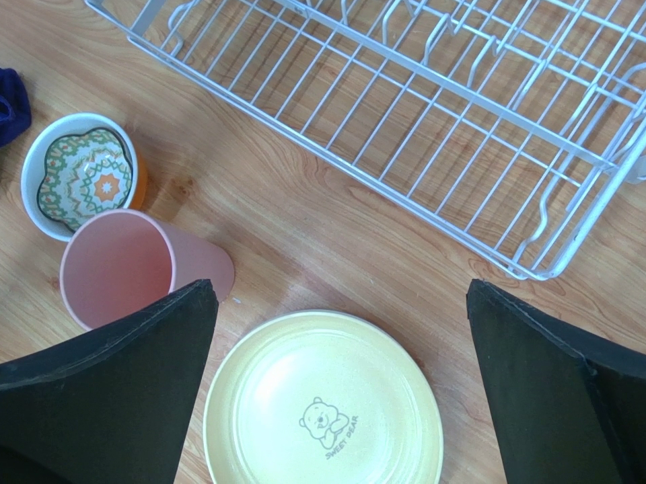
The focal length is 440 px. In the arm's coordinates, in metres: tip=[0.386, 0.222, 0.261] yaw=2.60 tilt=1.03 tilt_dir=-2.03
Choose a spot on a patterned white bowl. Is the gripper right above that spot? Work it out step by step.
Patterned white bowl: pixel (83, 181)
Going straight down, the gripper lands at: (381, 297)
Offset right in the picture ~ -0.289 m
Offset up in the picture ~ 0.114 m
Picture right, in the arm's axes = (cos(yaw), sin(yaw)) = (cos(2.60), sin(2.60)) = (-0.857, 0.516)
Picture up, in the arm's axes = (-sin(yaw), cos(yaw)) = (-0.516, -0.857)
Move = offset right * picture right + offset up * picture up = -0.289 * (-0.857, 0.516) + 0.114 * (-0.516, -0.857) = (0.189, -0.247) m
Goal = tip + move = (0.386, 0.222) + (0.189, -0.247) = (0.575, -0.025) m
Distance to move = sqrt(0.189**2 + (-0.247)**2) = 0.311 m
Lined up (within 0.02 m)? 0.311 >= 0.02, so no
